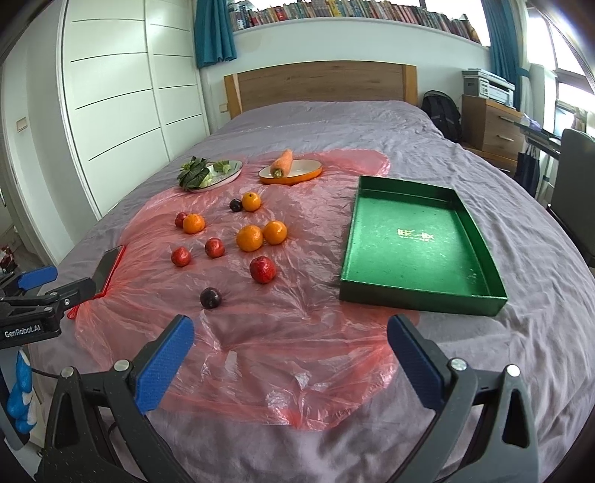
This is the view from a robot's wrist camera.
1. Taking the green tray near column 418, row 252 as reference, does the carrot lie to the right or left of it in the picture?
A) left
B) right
A)
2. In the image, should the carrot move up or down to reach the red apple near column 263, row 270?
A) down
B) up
A)
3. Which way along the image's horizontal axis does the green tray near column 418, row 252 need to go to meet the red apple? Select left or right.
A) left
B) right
A)
